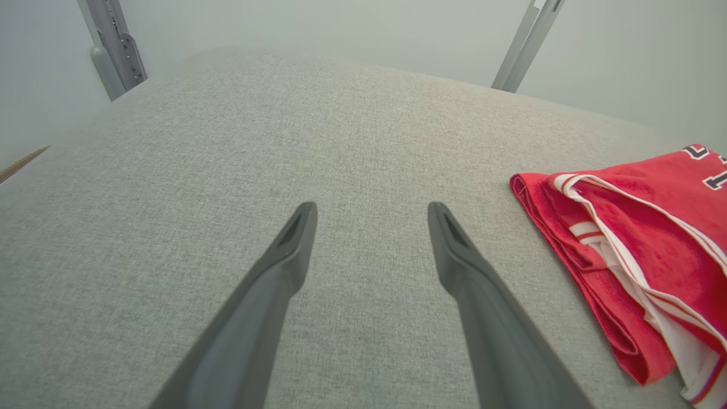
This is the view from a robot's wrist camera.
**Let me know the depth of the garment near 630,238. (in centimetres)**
19.3

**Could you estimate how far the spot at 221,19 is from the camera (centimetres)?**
66.1

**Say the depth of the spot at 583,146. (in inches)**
12.7

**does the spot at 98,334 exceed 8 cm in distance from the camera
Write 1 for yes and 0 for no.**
1

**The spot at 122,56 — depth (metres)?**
0.688

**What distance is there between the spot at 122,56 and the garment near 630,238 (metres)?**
1.037

